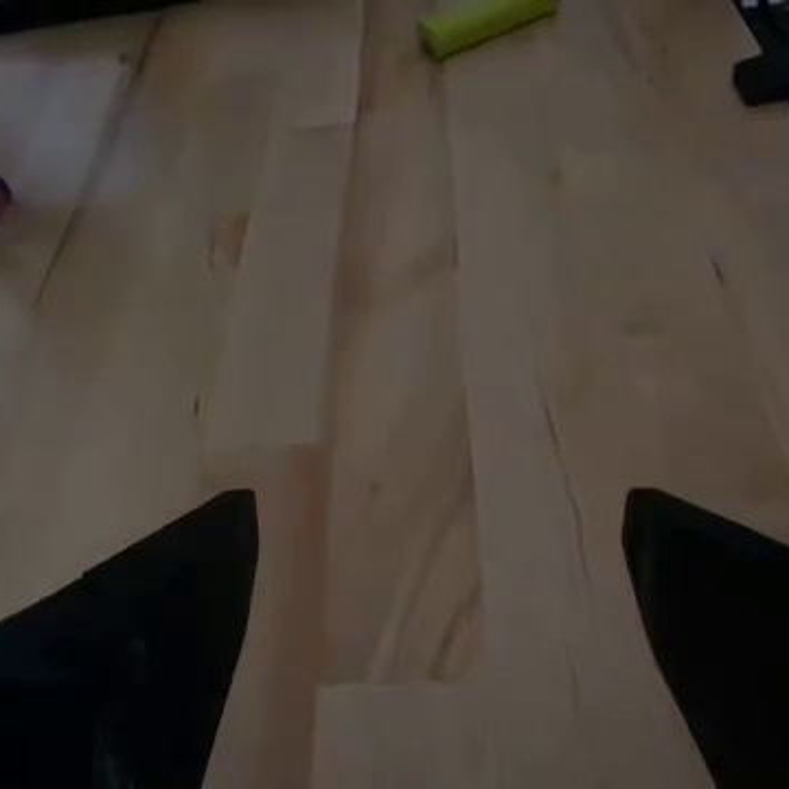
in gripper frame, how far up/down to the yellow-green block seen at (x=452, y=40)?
Up 10.7 centimeters

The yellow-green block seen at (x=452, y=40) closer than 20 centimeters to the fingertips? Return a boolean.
False

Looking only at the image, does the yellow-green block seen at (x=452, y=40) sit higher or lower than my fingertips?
Higher

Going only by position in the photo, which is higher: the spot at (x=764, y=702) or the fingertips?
The fingertips

